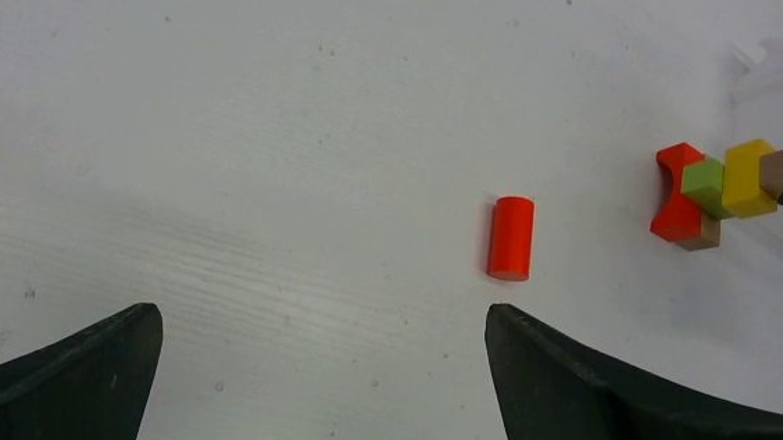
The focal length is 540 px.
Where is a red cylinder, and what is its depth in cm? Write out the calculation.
Location: (512, 214)
Edges: (507, 281), (514, 196)
Size in the image = √((514 - 507)² + (281 - 196)²) = 85 px
True size ≈ 5.4 cm
Distance from the camera = focal length · true size / size in the image = 540 · 5.4 / 85 = 34.3 cm
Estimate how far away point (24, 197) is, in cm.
23.3
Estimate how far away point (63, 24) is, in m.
0.25
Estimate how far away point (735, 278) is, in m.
0.48
